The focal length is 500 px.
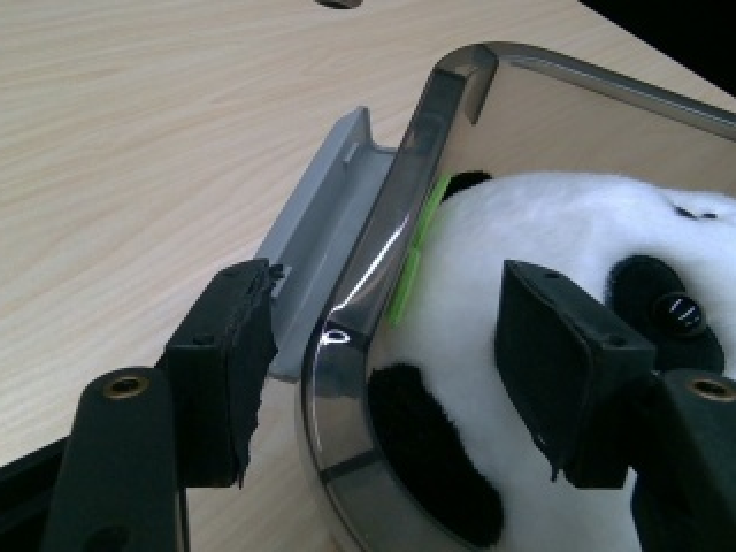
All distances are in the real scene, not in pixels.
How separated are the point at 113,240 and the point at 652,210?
0.745 ft

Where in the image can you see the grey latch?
[323,247]

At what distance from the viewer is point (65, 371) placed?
200 millimetres

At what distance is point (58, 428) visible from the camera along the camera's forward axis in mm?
187

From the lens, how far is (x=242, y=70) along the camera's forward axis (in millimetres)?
342

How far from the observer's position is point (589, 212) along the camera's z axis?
12.3 centimetres

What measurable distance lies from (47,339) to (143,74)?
0.638ft

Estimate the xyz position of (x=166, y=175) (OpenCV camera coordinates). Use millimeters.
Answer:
(-112, -56, 272)

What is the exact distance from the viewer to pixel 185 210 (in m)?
0.261

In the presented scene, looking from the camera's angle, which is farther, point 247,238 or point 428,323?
point 247,238

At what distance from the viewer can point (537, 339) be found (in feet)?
0.280

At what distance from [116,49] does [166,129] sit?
9.0 centimetres

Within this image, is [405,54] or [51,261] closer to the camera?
[51,261]

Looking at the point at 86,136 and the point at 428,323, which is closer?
the point at 428,323

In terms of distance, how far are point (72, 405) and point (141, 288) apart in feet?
0.195

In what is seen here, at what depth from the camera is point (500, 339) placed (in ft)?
0.329

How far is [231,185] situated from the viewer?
0.912 feet

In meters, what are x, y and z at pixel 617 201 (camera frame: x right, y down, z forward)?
(0.061, -0.018, 0.124)
